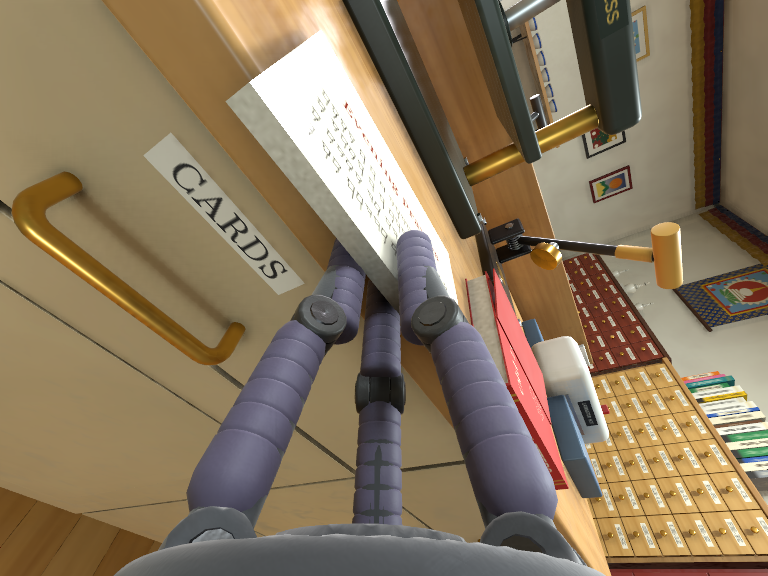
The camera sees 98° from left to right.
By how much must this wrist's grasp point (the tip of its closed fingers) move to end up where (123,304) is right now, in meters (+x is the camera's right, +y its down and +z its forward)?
(-0.125, 0.013, 0.031)

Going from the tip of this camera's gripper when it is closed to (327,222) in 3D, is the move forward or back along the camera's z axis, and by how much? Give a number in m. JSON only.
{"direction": "back", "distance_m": 0.027}

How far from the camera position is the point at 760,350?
79.07 inches

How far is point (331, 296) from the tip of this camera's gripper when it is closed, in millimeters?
35

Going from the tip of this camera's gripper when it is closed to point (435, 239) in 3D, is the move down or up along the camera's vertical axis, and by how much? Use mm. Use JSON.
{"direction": "up", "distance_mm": 26}

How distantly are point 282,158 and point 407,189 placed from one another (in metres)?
0.115

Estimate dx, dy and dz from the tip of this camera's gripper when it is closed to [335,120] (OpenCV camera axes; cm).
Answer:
(-1.7, -5.7, -0.6)

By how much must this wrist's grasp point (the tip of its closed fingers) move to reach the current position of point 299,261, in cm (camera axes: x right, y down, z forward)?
(-4.4, -0.9, 4.7)

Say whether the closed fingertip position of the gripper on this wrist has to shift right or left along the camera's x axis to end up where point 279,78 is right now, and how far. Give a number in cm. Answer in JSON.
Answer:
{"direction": "left", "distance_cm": 2.9}

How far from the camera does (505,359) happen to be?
0.748ft

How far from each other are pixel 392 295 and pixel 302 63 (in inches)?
3.39

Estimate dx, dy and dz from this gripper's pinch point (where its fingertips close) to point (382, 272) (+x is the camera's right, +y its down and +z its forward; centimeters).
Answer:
(0.0, 0.0, -1.3)

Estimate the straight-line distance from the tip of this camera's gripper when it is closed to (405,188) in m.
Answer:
0.081

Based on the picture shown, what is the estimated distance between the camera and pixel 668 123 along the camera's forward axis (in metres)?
2.530

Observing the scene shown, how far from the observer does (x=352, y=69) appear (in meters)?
0.210

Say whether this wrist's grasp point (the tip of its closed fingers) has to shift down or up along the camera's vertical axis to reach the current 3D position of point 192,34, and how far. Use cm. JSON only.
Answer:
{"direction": "up", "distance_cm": 7.2}

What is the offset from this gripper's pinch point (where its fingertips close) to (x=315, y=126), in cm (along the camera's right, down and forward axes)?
(-2.1, -4.5, -2.6)

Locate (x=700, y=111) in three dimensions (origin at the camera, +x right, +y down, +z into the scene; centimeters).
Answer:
(231.7, -129.2, 245.0)

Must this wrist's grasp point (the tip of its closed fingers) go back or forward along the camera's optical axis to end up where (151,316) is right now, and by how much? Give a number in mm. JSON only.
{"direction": "forward", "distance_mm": 38}

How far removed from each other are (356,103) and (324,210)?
0.091 metres
